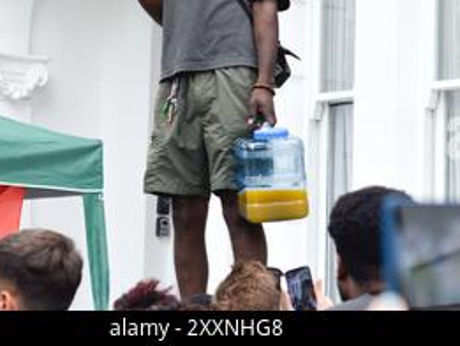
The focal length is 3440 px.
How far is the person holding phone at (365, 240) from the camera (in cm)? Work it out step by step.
Edge pixels: (376, 186), (339, 308)
Actual span across the view ≈ 30.1 cm
Span in the image = √((376 - 339)² + (308 - 186)²) = 127 px
Depth = focal length · actual span / span in the image = 3440 · 30.1 / 127 = 815.3 cm
